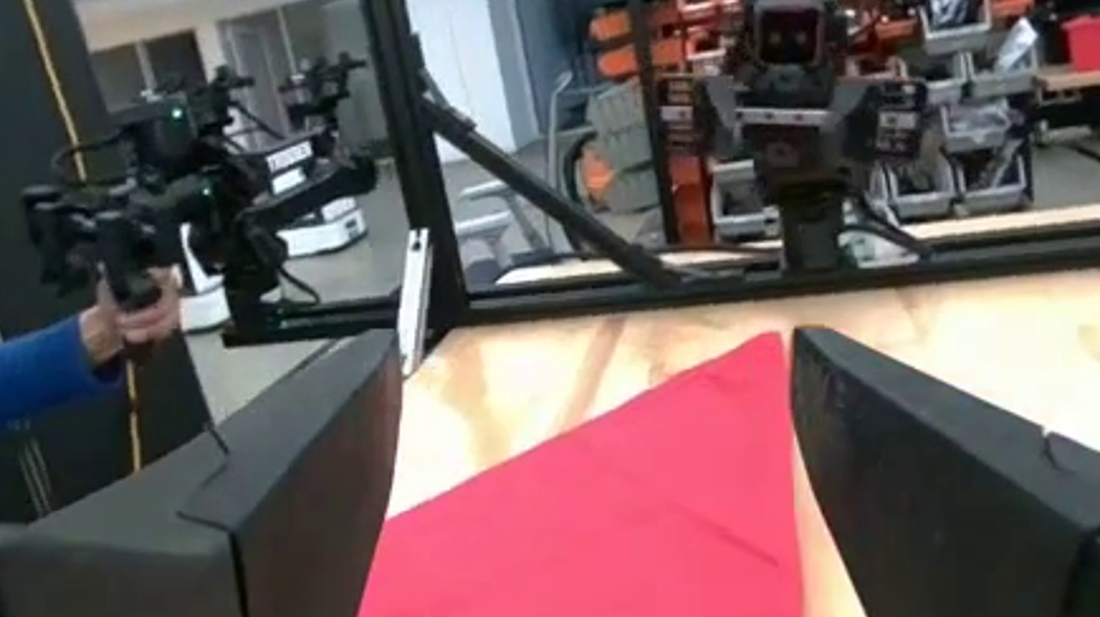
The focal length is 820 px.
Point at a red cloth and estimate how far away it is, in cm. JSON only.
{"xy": [603, 560], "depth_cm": 42.0}
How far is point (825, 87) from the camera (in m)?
0.568
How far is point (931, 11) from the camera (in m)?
2.074
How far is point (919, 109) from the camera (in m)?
0.549
